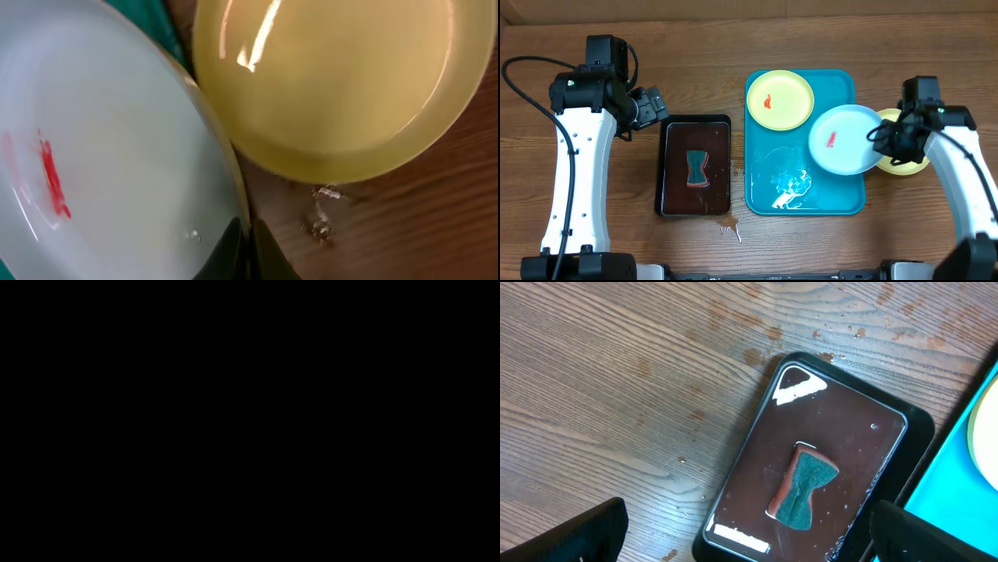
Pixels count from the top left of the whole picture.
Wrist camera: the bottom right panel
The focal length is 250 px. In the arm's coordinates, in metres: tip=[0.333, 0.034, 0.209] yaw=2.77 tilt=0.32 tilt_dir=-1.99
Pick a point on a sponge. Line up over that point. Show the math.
Sponge: pixel (806, 488)
Where the gripper would land: (746, 426)
Error right in the image ≈ 0.070 m
Error up in the image ≈ -0.068 m
Image right, in the arm's axes = (cos(yaw), sin(yaw)) = (cos(2.77), sin(2.77)) = (-0.932, 0.363)
Image up, in the arm's axes = (-sin(yaw), cos(yaw)) = (-0.363, -0.932)
Move = error right × image right + error up × image up = 0.070 × (-0.932, 0.363) + (-0.068) × (-0.363, -0.932) = (-0.041, 0.089) m
Target = tip + move = (0.333, 0.034) + (-0.041, 0.089) = (0.292, 0.123) m
Length of the move = √((-0.041)² + 0.089²) = 0.098 m
Lined up before moving (within 0.02 m)? 0.098 ≥ 0.02, so no
